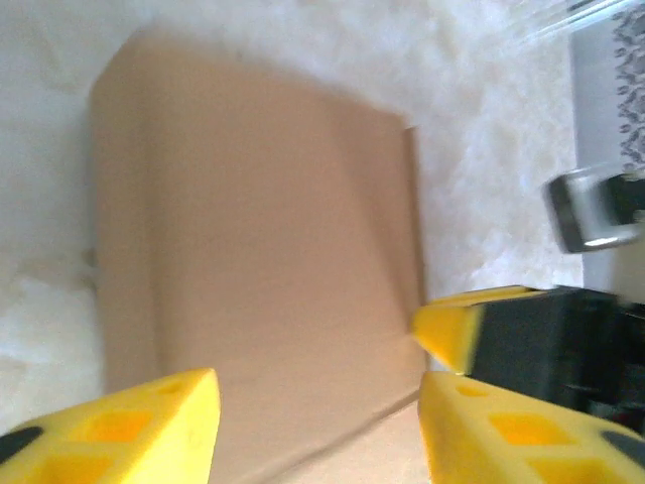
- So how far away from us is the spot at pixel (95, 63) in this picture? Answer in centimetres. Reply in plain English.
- From the look of it, the spot at pixel (95, 63) is 16.7cm from the camera.
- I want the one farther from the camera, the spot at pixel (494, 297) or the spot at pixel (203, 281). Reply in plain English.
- Out of the spot at pixel (494, 297) and the spot at pixel (203, 281), the one further from the camera is the spot at pixel (494, 297).
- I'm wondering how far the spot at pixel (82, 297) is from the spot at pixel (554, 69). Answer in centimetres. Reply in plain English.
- A string stretched from the spot at pixel (554, 69) to the spot at pixel (82, 297) would measure 61.4cm.
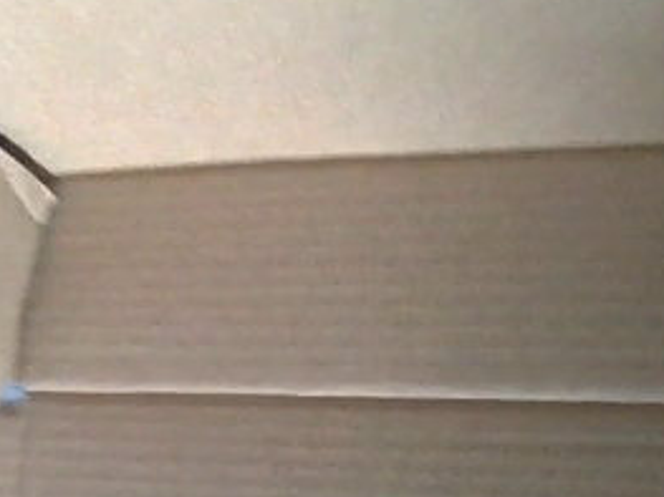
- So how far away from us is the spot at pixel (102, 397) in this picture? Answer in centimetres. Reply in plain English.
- From the look of it, the spot at pixel (102, 397) is 20.2cm from the camera.
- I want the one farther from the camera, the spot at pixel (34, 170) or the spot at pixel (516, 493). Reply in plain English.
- Out of the spot at pixel (34, 170) and the spot at pixel (516, 493), the one further from the camera is the spot at pixel (34, 170).
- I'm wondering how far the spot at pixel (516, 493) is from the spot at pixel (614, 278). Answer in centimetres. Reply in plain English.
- A string stretched from the spot at pixel (614, 278) to the spot at pixel (516, 493) would measure 4.4cm.
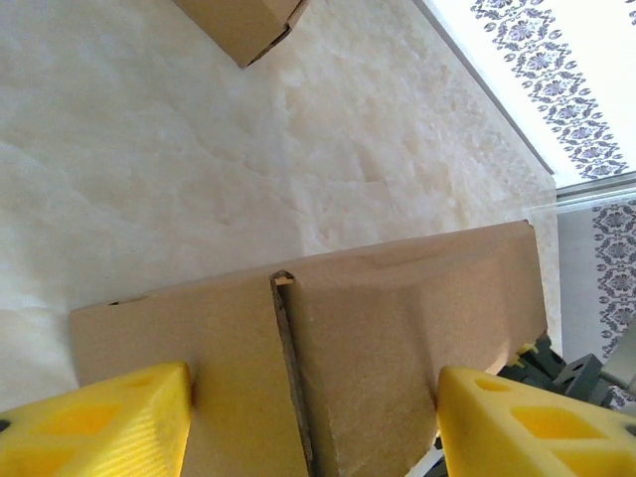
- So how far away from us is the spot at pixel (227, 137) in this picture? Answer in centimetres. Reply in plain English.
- From the look of it, the spot at pixel (227, 137) is 25.4cm from the camera.
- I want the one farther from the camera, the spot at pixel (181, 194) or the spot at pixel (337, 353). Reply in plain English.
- Out of the spot at pixel (181, 194) and the spot at pixel (337, 353), the one further from the camera is the spot at pixel (181, 194).
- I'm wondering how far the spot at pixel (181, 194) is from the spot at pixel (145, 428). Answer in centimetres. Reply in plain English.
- A string stretched from the spot at pixel (145, 428) to the spot at pixel (181, 194) would measure 17.6cm.
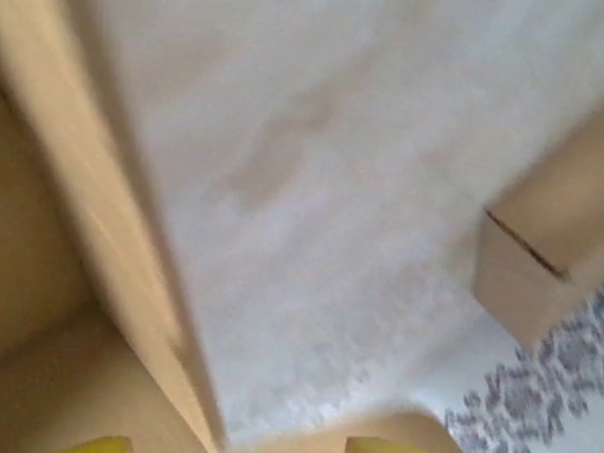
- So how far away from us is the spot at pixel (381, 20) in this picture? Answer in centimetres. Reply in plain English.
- From the look of it, the spot at pixel (381, 20) is 16.3cm from the camera.
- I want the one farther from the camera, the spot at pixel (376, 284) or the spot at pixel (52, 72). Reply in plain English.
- Out of the spot at pixel (376, 284) and the spot at pixel (52, 72), the one further from the camera is the spot at pixel (376, 284).
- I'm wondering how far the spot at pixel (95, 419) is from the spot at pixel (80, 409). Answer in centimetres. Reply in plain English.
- A string stretched from the spot at pixel (80, 409) to the spot at pixel (95, 419) would measure 0.4cm.
